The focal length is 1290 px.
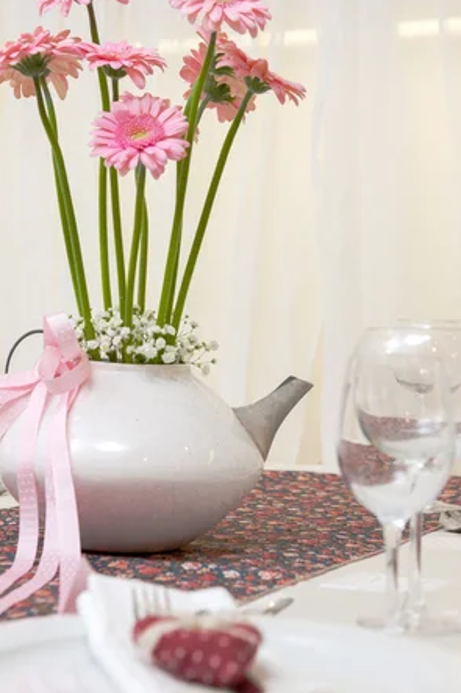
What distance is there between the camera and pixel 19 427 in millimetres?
1146

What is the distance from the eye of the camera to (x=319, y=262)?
124 inches

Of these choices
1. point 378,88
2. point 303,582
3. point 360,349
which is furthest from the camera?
point 378,88

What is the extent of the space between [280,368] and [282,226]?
1.16ft

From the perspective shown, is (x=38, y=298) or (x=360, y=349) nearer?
(x=360, y=349)

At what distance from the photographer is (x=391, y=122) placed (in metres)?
3.07

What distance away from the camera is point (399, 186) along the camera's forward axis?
3.07 metres

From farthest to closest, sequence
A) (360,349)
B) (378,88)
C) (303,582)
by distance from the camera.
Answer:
(378,88) > (303,582) > (360,349)

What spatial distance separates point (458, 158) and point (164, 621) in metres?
2.50

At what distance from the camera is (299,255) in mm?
3208

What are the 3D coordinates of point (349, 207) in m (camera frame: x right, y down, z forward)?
(0.28, -0.33, 3.10)

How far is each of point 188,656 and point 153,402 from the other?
21.7 inches

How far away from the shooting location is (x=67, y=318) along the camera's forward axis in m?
1.16

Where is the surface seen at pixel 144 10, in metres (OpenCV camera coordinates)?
(-0.23, -0.88, 3.39)

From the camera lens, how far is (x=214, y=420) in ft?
3.84

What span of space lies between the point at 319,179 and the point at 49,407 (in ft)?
6.72

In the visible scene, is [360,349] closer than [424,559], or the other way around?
[360,349]

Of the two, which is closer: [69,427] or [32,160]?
[69,427]

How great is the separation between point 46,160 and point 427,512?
7.55 ft

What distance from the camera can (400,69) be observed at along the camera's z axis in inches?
121

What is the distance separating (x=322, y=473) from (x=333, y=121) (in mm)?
1488

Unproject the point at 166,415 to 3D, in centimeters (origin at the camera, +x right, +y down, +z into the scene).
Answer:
(-6, 6, 115)

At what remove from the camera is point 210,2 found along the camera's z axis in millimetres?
1169
